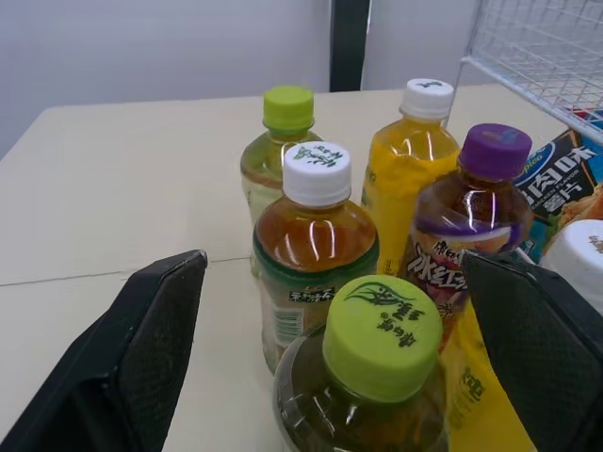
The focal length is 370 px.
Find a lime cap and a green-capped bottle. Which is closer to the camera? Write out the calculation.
Lime cap: pixel (383, 324), depth ≈ 9.7 cm
Green-capped bottle: pixel (287, 104), depth ≈ 20.4 cm
Compare the depths: 9.7 < 20.4
Closer to the camera: lime cap
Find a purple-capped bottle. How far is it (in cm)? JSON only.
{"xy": [472, 209], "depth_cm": 18.3}
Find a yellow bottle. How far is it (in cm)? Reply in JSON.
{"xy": [413, 151], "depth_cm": 23.2}
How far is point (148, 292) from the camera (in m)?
0.071
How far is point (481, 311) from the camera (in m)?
0.091
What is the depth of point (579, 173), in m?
0.260
